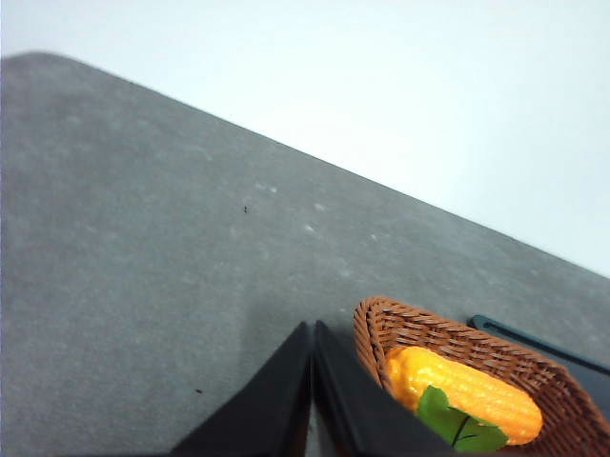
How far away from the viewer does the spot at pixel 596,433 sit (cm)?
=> 30.4 cm.
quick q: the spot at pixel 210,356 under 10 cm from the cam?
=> No.
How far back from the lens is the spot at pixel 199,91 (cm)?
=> 69.7 cm.
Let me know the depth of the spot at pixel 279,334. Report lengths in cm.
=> 33.9 cm.
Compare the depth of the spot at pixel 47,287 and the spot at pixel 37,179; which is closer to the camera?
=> The spot at pixel 47,287.
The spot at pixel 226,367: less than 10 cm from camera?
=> No.
